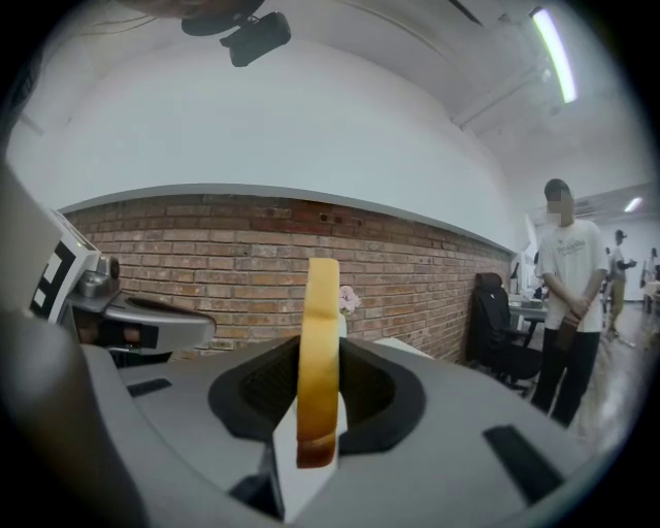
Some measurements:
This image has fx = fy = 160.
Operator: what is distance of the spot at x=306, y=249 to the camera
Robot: 67.3 cm.
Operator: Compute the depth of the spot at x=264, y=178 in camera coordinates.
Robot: 49.6 cm.
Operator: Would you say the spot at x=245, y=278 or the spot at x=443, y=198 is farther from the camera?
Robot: The spot at x=443, y=198.
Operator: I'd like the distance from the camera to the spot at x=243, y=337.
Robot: 57.6 cm.
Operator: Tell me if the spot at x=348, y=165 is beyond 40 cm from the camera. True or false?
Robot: True.
